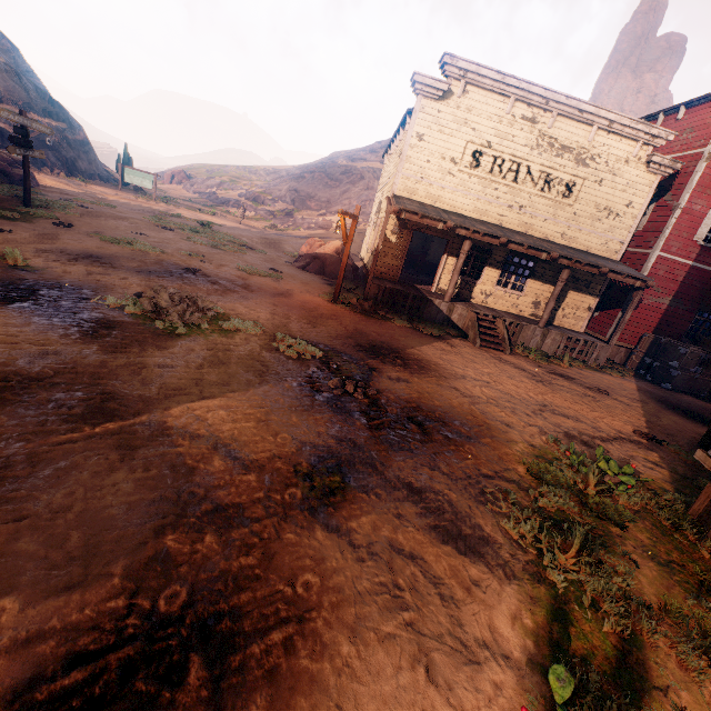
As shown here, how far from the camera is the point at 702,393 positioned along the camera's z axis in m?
14.6

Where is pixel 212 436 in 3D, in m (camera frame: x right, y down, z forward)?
(-1.73, 0.98, 4.32)

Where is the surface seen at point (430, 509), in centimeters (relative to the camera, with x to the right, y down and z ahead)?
(87, 179, 413)

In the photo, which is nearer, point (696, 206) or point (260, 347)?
point (260, 347)

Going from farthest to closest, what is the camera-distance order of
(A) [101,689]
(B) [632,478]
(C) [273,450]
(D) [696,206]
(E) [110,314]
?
(D) [696,206], (E) [110,314], (B) [632,478], (C) [273,450], (A) [101,689]

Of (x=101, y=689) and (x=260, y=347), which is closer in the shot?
(x=101, y=689)

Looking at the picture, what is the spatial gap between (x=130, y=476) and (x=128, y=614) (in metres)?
1.35

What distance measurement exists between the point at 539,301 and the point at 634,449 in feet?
31.2

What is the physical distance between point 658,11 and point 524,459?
118 metres

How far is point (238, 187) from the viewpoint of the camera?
5491 centimetres

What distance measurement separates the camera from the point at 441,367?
9250mm

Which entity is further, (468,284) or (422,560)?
(468,284)

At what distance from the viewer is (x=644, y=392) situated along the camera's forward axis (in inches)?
502

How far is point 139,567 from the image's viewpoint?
106 inches

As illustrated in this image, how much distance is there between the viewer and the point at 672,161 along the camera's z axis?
44.4 ft

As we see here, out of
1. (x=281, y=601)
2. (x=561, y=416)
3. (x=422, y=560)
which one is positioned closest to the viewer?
(x=281, y=601)

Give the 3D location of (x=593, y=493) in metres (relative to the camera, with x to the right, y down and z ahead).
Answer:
(3.46, 2.01, 5.17)

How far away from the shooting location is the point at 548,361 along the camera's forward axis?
12859mm

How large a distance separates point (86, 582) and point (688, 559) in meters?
6.50

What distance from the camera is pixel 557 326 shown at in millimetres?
15773

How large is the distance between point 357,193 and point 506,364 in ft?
135

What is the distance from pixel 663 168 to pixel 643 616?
16.9 m

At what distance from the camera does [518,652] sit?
9.32 feet
